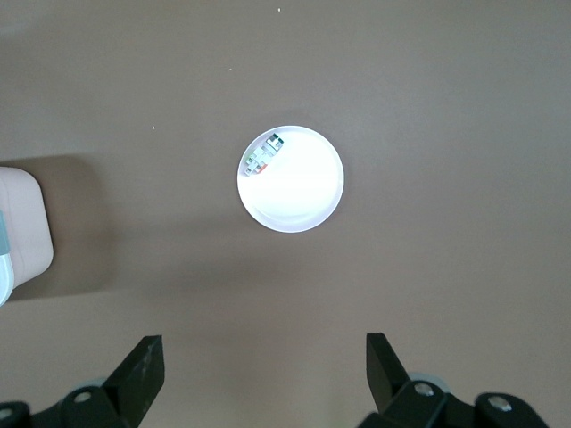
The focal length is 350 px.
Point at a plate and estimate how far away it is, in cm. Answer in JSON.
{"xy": [294, 193], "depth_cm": 61.3}
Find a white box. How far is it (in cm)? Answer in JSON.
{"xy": [24, 227], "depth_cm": 54.7}
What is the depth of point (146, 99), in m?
0.60
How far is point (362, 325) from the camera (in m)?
0.65
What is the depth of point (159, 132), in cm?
60.5
